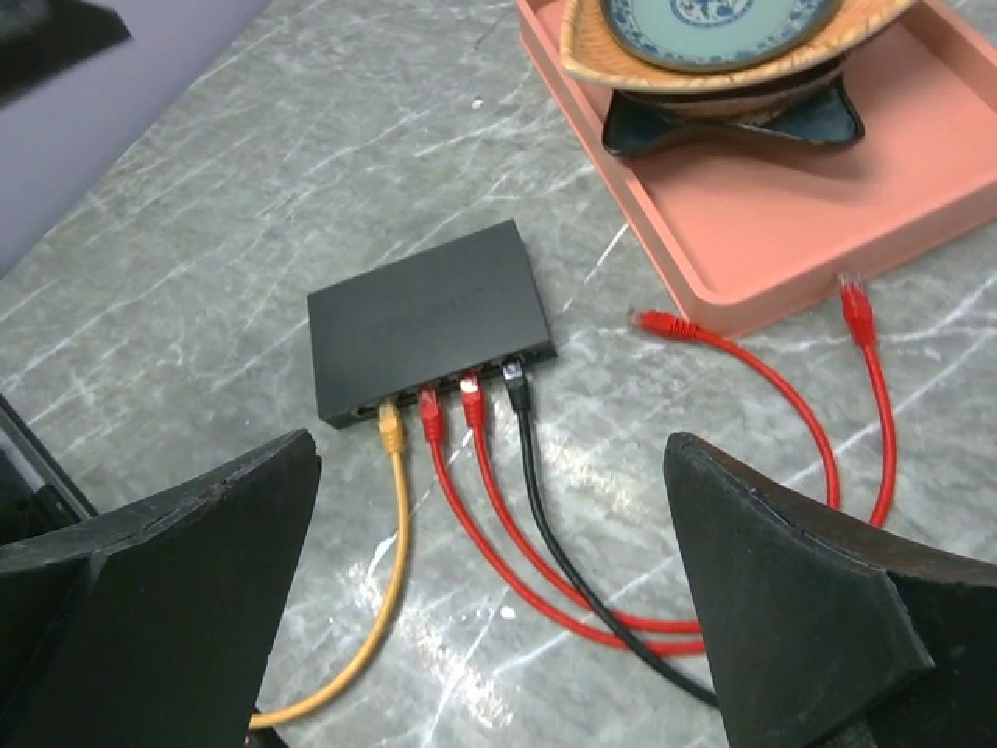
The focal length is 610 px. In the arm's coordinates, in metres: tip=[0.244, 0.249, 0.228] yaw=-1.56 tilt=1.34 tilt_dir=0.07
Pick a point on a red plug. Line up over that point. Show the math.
Red plug: at (430, 413)
Where the gripper would land: (612, 571)
Error right in the image ≈ -0.105 m
Error up in the image ≈ 0.096 m
Image right, in the arm's axes = (cos(yaw), sin(yaw)) = (cos(-1.56), sin(-1.56)) = (0.011, -1.000)
Image up, in the arm's axes = (-sin(yaw), cos(yaw)) = (1.000, 0.011)
Move = error right * image right + error up * image up = -0.105 * (0.011, -1.000) + 0.096 * (1.000, 0.011) = (0.095, 0.106) m
Target = tip + move = (0.244, 0.249) + (0.095, 0.106) = (0.339, 0.355) m
Length of the move = sqrt(0.095^2 + 0.106^2) = 0.142 m
Lined up already (within 0.02 m)? 0.142 >= 0.02, so no
